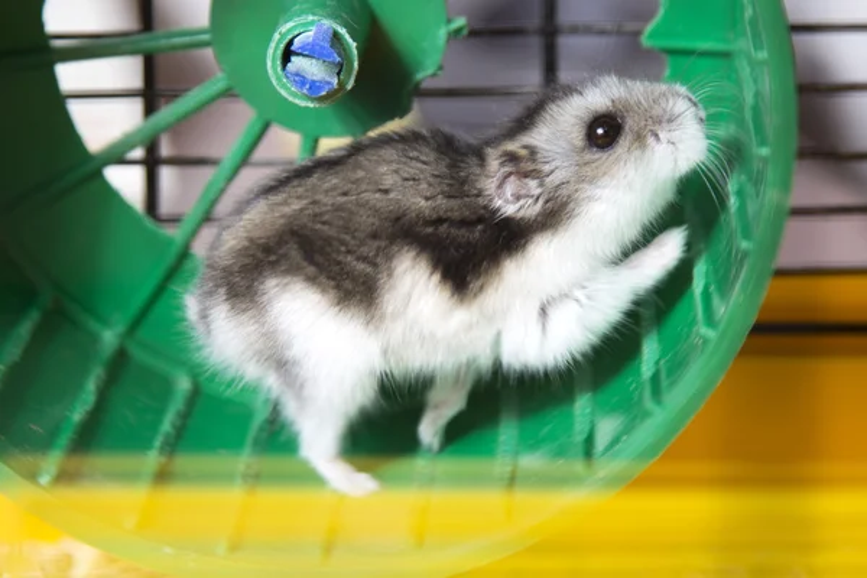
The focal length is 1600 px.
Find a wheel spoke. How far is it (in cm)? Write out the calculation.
Position in the image: (198, 214)
Edges: (126, 330), (262, 119)
Apparent size = sqrt((262 - 126)^2 + (330 - 119)^2) = 251 px
Real size ≈ 4.2 cm
Distance from the camera = focal length * real size / apparent size = 1600 * 4.2 / 251 = 26.8 cm
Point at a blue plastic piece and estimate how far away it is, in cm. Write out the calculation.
Position in the image: (314, 62)
Edges: (311, 97), (318, 22)
Apparent size = sqrt((318 - 311)^2 + (97 - 22)^2) = 75 px
Real size ≈ 1.1 cm
Distance from the camera = focal length * real size / apparent size = 1600 * 1.1 / 75 = 23.5 cm
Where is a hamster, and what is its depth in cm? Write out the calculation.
Position in the image: (447, 259)
Edges: (213, 359), (707, 146)
Apparent size = sqrt((707 - 213)^2 + (359 - 146)^2) = 538 px
Real size ≈ 8.2 cm
Distance from the camera = focal length * real size / apparent size = 1600 * 8.2 / 538 = 24.4 cm
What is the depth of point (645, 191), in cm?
23.9
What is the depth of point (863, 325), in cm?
29.2
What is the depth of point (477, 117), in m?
0.297
